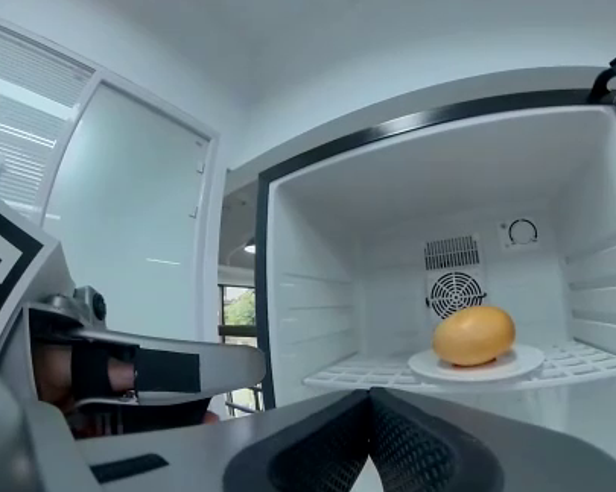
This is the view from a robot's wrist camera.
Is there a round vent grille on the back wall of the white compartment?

Yes, there is.

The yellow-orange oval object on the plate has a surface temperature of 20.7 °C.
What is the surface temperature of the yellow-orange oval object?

The surface temperature of the yellow-orange oval object is 20.7 °C.

what is distance between the point at (444,213) and the white plate at (476,374)
Tell me briefly.

About 0.264 meters, straight-line.

Is the point at (374,251) more distant from the camera than 0.5 meters?

No.

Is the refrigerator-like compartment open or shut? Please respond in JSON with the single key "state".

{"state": "open"}

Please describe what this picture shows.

A gripper is positioned in front of an open, white refrigerator-like compartment in which a yellow-orange, oval fruit-like object rests on a white plate on a rack.

the depth at the white plate at (476,374)? Tell me briefly.

Close to 0.155 meters.

